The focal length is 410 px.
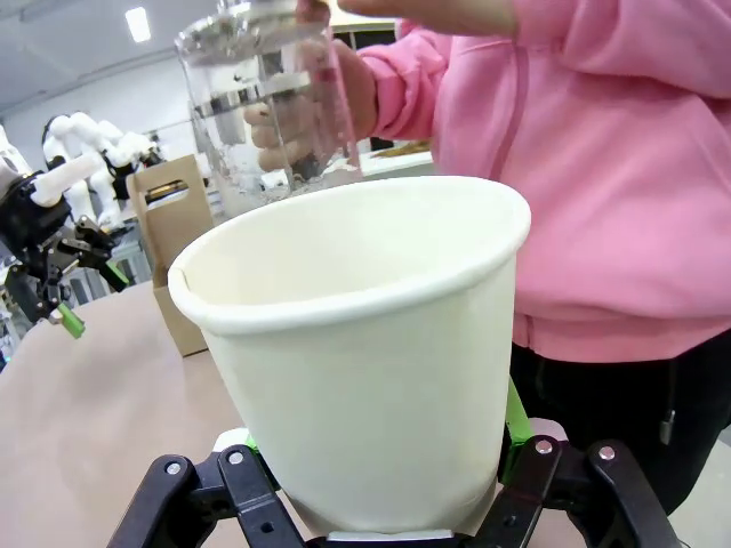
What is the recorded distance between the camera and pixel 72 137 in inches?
65.05

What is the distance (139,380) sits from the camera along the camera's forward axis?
0.43m

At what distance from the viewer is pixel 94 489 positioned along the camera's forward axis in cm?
27.6

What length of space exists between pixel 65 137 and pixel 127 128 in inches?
164.68

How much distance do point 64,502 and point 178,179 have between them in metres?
0.40

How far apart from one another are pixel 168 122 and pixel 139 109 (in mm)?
497

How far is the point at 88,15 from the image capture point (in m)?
2.46

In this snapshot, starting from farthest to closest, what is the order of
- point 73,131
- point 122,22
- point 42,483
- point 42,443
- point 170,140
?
point 170,140 → point 122,22 → point 73,131 → point 42,443 → point 42,483

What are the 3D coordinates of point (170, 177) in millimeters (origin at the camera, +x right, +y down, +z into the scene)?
(-246, -133, 477)

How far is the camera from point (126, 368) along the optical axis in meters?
0.46

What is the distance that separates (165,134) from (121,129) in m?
0.67

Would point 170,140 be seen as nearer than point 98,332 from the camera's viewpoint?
No

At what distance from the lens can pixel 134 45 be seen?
396.8 cm

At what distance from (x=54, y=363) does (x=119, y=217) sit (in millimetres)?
2186

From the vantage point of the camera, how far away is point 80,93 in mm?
4535

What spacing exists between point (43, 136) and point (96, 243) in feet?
5.88

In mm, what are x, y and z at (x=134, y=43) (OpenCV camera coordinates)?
(-2817, -2911, 3926)

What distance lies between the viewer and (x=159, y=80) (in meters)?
5.00

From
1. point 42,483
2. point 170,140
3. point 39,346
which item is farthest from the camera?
point 170,140

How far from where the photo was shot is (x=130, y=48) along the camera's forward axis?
13.369 ft

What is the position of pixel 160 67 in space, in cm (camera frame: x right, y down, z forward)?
(-295.5, -310.0, 494.6)

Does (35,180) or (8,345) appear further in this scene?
(8,345)

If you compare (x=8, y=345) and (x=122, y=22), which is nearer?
(x=8, y=345)
